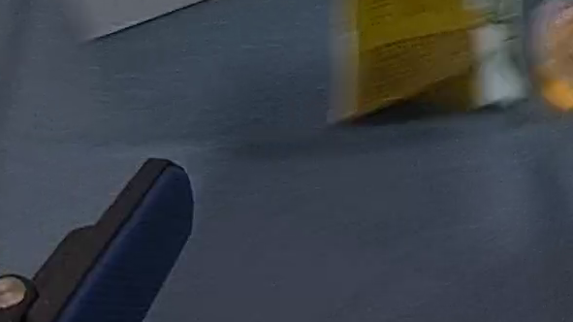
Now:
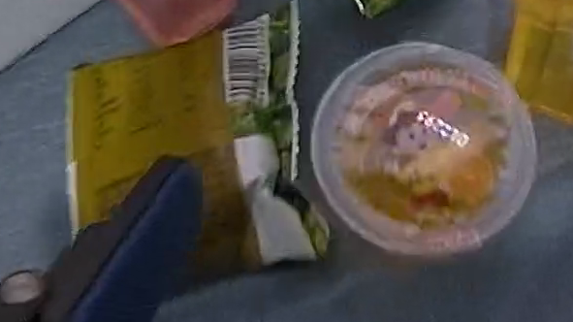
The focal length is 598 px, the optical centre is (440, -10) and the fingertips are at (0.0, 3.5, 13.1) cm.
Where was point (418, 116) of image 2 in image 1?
out of view
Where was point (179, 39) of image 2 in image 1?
out of view
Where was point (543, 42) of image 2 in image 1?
out of view
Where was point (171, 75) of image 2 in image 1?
out of view
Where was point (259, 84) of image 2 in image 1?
[494, 1]
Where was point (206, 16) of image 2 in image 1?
out of view
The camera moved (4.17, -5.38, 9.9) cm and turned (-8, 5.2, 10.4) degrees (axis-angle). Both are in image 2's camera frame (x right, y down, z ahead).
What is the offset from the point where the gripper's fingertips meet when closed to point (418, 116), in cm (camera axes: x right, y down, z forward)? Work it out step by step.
In image 1: out of view, so can't triangulate
Depth ~ 12.3 cm
Right of the camera = (x - centre x) * depth / focal length = (418 - 440) * 12.3 / 598 = -0.5 cm
Down from the camera = (y - centre y) * depth / focal length = (116 - (-10)) * 12.3 / 598 = 2.6 cm
Offset = (right, down, depth) - fingertips = (-0.5, 2.6, 12.3) - (0.0, 3.5, 13.1) = (-0.5, -0.9, -0.8) cm
Between the fingers? yes
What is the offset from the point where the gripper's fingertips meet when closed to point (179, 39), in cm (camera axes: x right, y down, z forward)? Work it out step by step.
In image 1: out of view, so can't triangulate
Depth ~ 15.0 cm
Right of the camera ~ -7.0 cm
Down from the camera ~ 1.3 cm
Offset = (right, down, depth) - fingertips = (-7.0, 1.3, 15.0) - (0.0, 3.5, 13.1) = (-7.0, -2.2, 1.9) cm
Between the fingers? no
